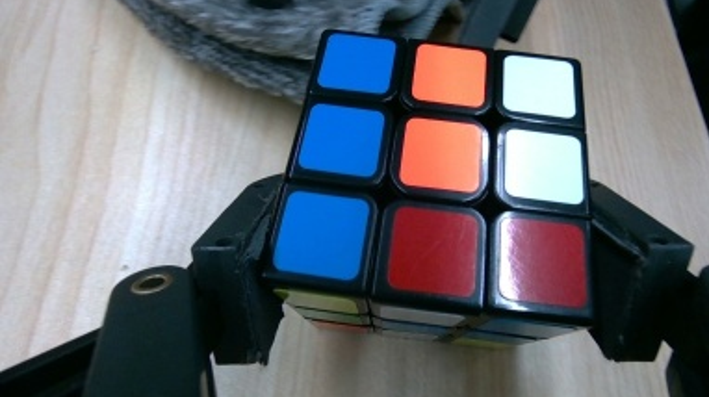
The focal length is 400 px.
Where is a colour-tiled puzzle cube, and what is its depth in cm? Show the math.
Pixel: (429, 243)
Edges: (287, 174), (589, 210)
Size in pixels = √((589 - 287)² + (210 - 174)²) = 304 px
Actual size ≈ 5.0 cm
Distance = focal length × actual size / size in pixels = 400 × 5.0 / 304 = 6.6 cm
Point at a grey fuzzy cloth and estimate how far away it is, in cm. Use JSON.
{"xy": [249, 41], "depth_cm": 13.9}
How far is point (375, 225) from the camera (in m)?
0.065
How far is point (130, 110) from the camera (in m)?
0.146
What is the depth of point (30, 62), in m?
0.153
